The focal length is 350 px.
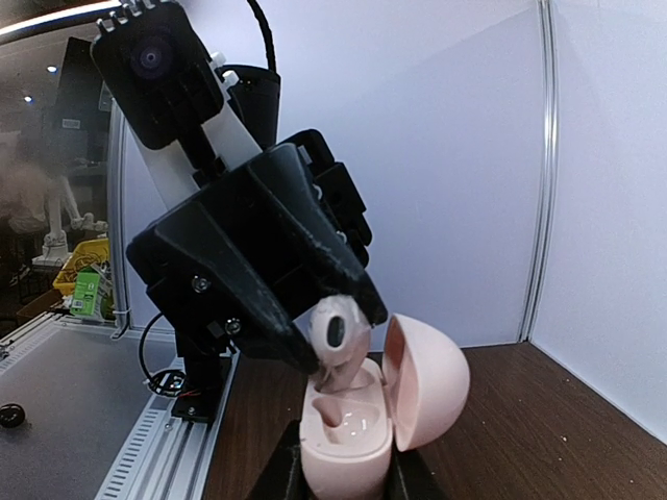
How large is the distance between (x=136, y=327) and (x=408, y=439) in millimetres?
825

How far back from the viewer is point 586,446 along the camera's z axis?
0.397 metres

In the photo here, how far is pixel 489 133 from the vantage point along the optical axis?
2.450ft

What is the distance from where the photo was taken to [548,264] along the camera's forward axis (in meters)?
0.791

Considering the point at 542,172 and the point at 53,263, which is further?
the point at 53,263

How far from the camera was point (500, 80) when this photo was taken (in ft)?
2.382

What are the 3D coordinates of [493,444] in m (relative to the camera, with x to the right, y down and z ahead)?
(0.231, 0.293, 0.437)

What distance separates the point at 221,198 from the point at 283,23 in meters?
0.695

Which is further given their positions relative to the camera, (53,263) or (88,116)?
(53,263)

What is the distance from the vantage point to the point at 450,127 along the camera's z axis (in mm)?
734

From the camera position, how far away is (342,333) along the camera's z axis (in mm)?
75

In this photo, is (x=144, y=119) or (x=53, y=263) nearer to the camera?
(x=144, y=119)

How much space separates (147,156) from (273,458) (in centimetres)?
12.4

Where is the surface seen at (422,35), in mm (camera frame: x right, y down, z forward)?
(190, -479, 687)

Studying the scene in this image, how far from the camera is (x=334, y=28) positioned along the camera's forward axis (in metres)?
0.661

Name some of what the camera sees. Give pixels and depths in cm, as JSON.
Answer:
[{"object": "charging case", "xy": [349, 431], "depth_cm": 7.1}, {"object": "whitish earbud", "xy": [336, 335], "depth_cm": 7.5}]

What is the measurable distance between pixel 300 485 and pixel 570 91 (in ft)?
3.084

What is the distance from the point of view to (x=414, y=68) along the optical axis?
699mm
